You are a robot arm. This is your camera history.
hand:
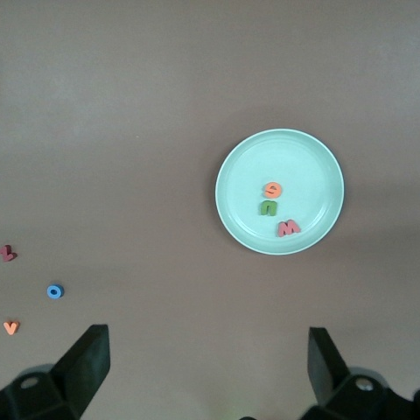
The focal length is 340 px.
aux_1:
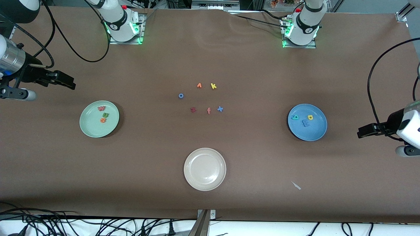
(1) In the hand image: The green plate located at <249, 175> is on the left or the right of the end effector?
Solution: right
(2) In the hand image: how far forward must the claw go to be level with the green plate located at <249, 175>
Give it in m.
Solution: 0.382
